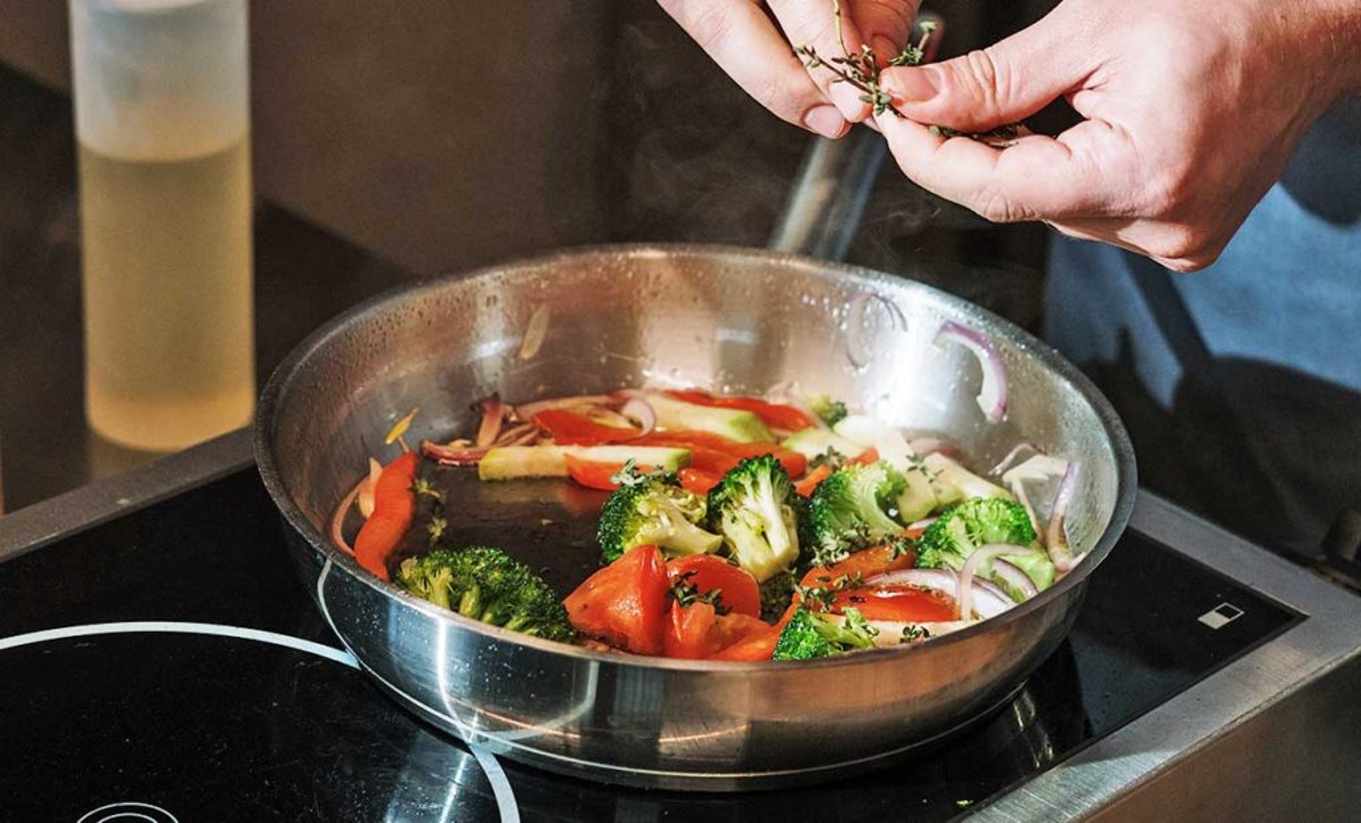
Input: Any idea how far the red bell pepper slice at (388, 515) is from the stainless steel frying pan at (549, 519)? Write numbers in words.
Output: two inches
Input: Give me the direct distance from the red onion slice at (950, 588) to the sliced vegetable at (560, 463). Write numbers in words.
Output: six inches
Input: Tell me the distance between the camera and the broccoli floret at (488, 590). Write numbers in words.
Output: twenty-eight inches
Input: From the camera, how far is the sliced vegetable at (560, 463)? Write numbers in words.
Output: thirty-two inches
Input: Please tell me the depth of the red onion slice at (950, 588) as seen from the camera. Write numbers in words.
Output: twenty-nine inches
Input: I want to know how far the stainless steel frying pan at (549, 519) is from the camera. Write numbers in words.
Output: thirty-one inches
